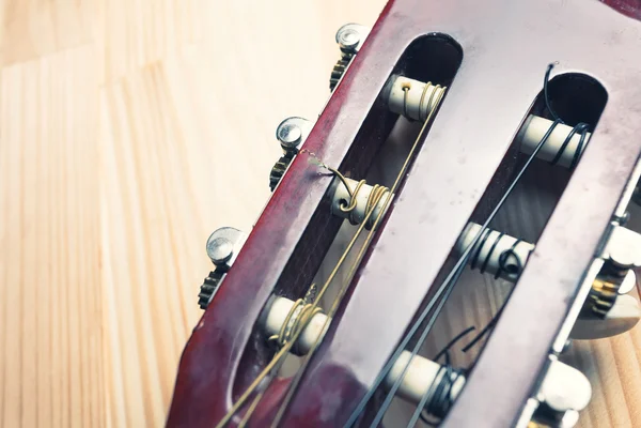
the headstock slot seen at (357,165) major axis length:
0.12 meters
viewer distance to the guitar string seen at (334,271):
0.27 meters
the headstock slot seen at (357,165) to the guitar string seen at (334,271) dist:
0.04 meters
